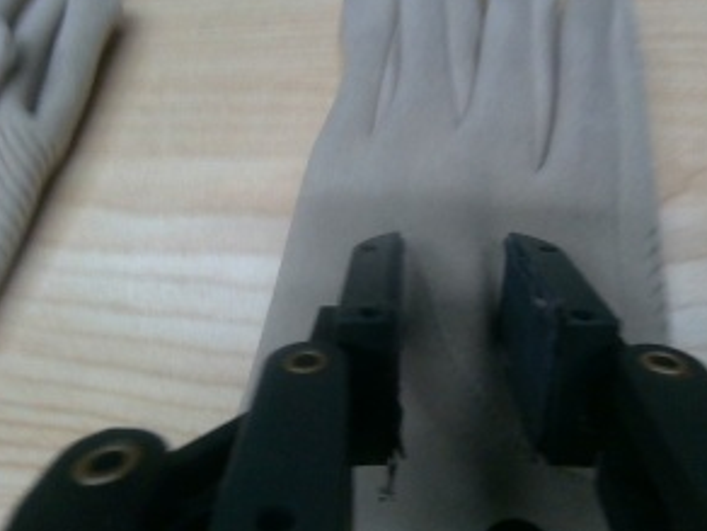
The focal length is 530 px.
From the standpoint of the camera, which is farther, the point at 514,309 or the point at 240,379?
the point at 240,379

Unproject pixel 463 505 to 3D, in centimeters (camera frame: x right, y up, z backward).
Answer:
(1.8, -3.9, -8.6)

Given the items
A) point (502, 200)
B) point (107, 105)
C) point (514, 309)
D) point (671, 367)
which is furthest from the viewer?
point (107, 105)

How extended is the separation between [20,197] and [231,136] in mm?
59

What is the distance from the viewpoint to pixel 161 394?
0.127 m

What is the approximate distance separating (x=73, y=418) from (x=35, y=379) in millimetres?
16

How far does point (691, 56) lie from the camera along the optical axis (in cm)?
14.2

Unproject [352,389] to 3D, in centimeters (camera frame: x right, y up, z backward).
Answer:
(0.0, -1.8, -7.6)

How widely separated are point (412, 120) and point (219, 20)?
0.098 meters

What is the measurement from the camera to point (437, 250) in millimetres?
105

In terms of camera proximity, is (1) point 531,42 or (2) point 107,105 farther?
(2) point 107,105

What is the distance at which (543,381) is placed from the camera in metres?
0.073

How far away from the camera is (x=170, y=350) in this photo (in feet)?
0.431

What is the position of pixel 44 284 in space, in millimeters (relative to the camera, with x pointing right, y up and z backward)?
(-81, -5, -147)

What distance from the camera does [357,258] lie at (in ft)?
0.307

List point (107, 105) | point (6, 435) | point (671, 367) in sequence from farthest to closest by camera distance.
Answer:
point (107, 105), point (6, 435), point (671, 367)

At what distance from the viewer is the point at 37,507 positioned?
0.181 ft

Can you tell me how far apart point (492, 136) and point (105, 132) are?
0.396 ft

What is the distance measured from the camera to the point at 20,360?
0.138 meters

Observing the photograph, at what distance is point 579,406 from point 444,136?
0.071 metres

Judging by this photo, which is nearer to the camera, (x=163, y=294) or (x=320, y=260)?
(x=320, y=260)

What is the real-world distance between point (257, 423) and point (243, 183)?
101 millimetres

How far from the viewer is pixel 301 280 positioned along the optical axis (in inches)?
4.58
